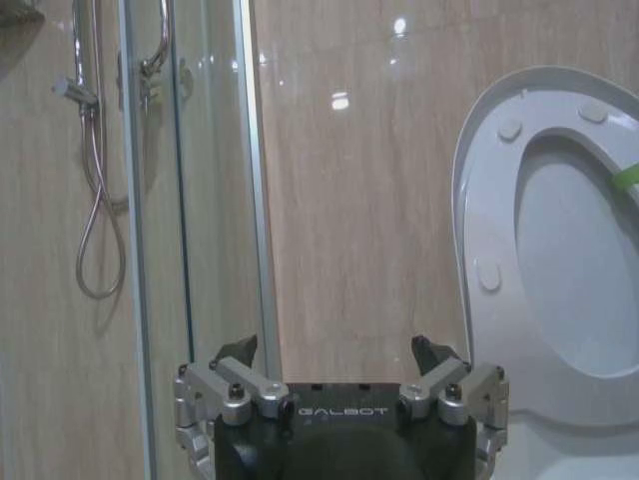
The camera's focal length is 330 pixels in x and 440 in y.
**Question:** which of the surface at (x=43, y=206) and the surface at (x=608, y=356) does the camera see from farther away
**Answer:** surface at (x=43, y=206)

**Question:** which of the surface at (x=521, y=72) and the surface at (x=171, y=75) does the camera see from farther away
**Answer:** surface at (x=521, y=72)

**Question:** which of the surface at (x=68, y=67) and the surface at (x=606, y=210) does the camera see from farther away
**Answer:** surface at (x=68, y=67)

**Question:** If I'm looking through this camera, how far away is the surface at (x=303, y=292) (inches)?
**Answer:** 35.8

